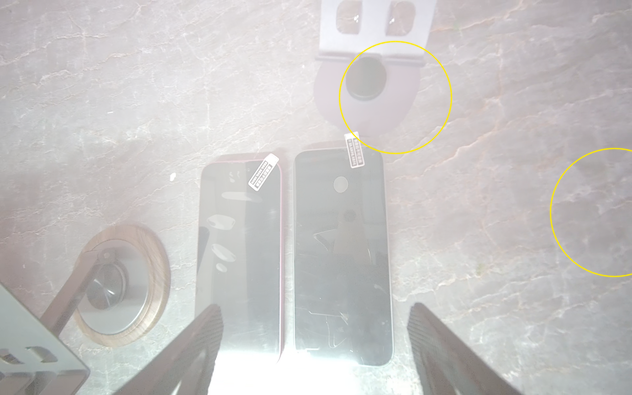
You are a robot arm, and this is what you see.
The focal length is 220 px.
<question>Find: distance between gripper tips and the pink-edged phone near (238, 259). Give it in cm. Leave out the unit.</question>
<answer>9.8</answer>
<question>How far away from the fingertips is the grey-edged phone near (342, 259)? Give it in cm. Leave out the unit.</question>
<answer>7.3</answer>
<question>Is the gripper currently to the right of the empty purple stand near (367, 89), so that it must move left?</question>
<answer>Nope.</answer>
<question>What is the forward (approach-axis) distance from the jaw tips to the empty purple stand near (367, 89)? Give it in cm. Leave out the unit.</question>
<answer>13.4</answer>
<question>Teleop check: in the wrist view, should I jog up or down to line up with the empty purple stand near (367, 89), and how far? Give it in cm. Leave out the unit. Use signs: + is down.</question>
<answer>-7.6</answer>
